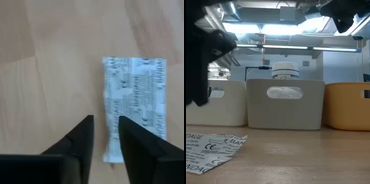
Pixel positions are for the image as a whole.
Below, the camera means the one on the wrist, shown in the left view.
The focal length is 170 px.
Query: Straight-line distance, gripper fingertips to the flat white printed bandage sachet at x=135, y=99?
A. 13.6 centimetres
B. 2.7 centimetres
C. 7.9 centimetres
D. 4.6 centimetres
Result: D
